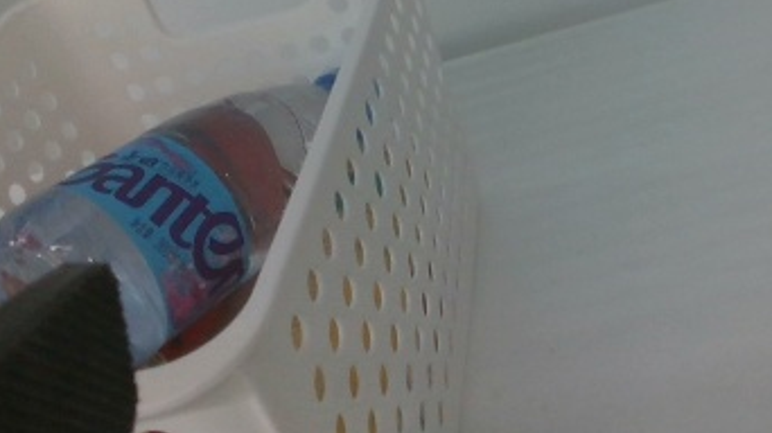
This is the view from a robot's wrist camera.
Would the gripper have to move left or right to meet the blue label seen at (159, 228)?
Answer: left
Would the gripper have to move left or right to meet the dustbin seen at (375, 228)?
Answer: left
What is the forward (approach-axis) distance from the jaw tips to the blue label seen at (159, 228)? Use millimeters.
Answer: approx. 191 millimeters
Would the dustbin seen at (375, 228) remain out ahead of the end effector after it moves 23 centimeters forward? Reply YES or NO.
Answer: NO
